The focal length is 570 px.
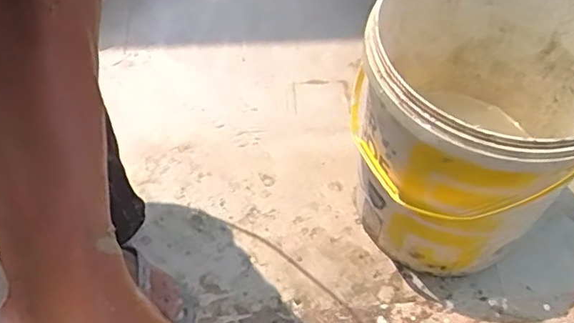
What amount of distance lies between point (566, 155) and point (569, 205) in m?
0.413

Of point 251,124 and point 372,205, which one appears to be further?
point 251,124

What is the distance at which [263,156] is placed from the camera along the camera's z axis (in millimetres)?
969

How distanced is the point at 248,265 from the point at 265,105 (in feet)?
0.997

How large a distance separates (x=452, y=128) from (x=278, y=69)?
1.804 ft

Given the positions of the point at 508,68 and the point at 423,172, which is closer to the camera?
the point at 423,172

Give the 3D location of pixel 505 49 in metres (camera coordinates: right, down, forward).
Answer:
(0.318, -0.162, 0.810)

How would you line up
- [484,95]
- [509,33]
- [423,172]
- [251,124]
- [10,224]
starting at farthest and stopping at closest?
[251,124], [484,95], [509,33], [423,172], [10,224]

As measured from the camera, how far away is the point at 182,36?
113.9 centimetres

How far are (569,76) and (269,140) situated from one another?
479mm

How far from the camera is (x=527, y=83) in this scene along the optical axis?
816 millimetres

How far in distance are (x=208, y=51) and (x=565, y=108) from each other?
64.7 centimetres

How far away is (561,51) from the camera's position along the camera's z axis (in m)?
0.744

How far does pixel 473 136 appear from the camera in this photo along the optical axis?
55.4 centimetres

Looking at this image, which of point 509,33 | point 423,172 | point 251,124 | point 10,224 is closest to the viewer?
point 10,224

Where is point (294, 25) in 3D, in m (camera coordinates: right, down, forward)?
(0.015, -0.274, 1.141)

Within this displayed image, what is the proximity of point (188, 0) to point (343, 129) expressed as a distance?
456 mm

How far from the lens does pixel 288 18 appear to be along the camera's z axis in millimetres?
1151

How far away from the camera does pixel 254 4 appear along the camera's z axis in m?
1.183

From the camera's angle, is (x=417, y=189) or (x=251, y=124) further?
(x=251, y=124)

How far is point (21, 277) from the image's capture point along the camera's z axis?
0.244m

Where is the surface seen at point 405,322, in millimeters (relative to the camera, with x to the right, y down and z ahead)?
(167, 226, 796)

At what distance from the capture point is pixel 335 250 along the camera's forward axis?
2.868ft
